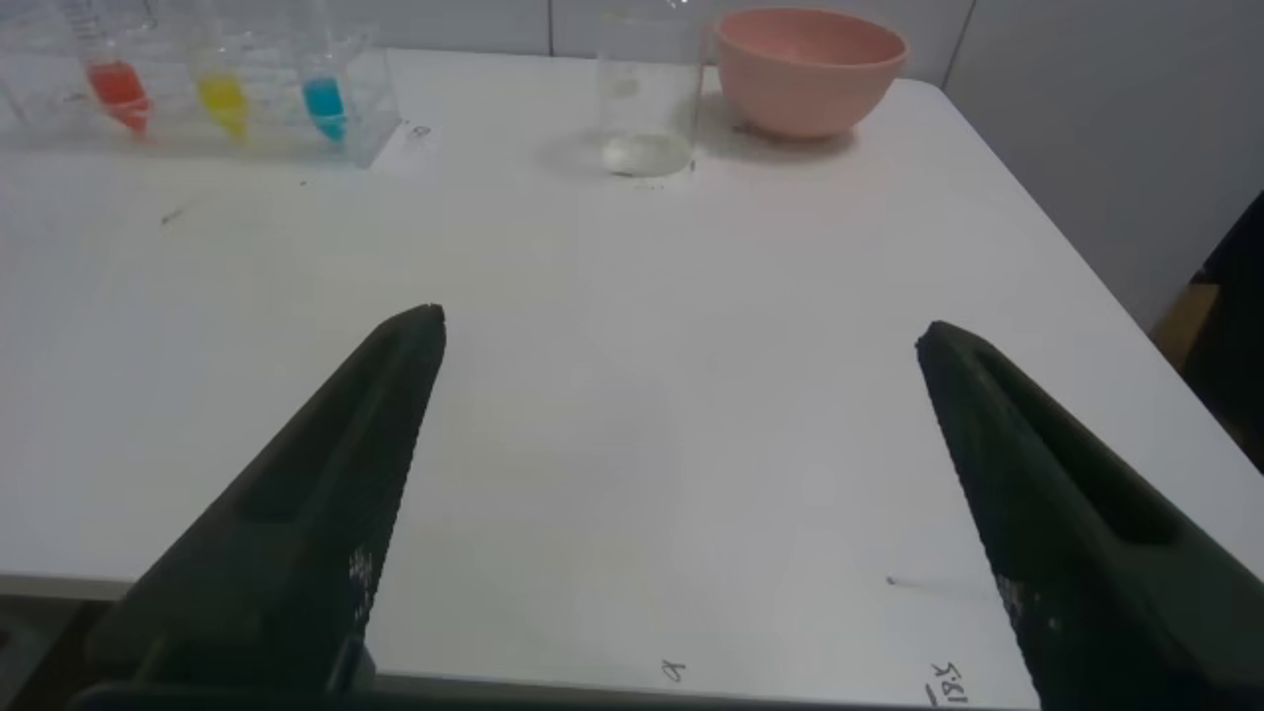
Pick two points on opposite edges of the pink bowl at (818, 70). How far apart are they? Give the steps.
Real size ≈ 12.9 cm
Edges: (719, 73), (897, 73)
Size in pixels = 897 − 719 = 178 px
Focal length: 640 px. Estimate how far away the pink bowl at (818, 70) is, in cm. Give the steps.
Depth = focal length × real size ÷ size in pixels = 640 × 12.9 ÷ 178 = 46.4 cm
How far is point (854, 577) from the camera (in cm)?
24.1
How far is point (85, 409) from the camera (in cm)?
28.7
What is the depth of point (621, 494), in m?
0.264
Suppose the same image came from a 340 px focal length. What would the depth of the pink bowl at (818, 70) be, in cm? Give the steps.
Depth = focal length × real size ÷ size in pixels = 340 × 12.9 ÷ 178 = 24.6 cm
